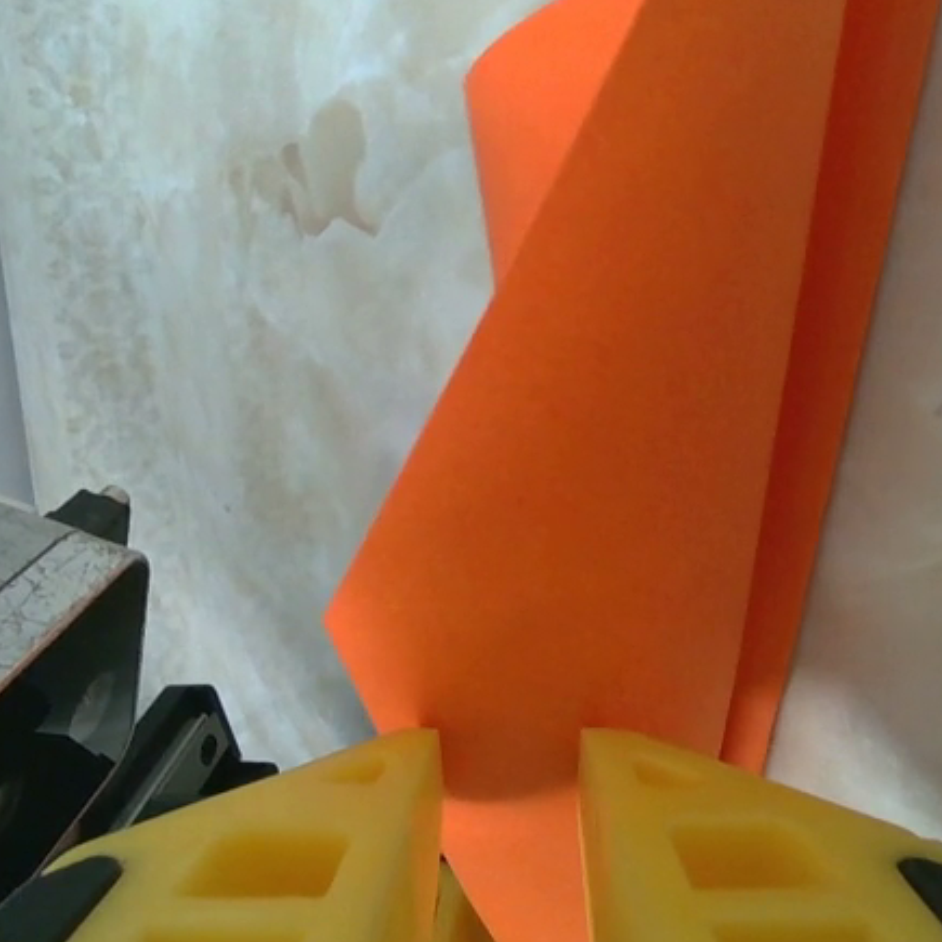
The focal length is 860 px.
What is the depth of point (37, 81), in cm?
39.1
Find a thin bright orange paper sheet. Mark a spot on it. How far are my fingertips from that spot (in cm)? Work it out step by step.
Where the fingertips would meet: pixel (513, 768), depth: about 9.3 cm
Thin bright orange paper sheet: pixel (590, 544), depth: about 8.8 cm
Ahead = object depth - fingertip depth = 8.8 - 9.3 = -0.5 cm
Right of the fingertips: about 0.8 cm
Down from the fingertips: about -2.5 cm
Total distance = sqrt(ahead^2 + right^2 + down^2) = sqrt((-0.5)^2 + 0.8^2 + (-2.5)^2) = 2.7 cm
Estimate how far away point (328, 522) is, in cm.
20.5
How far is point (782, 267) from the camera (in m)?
0.077
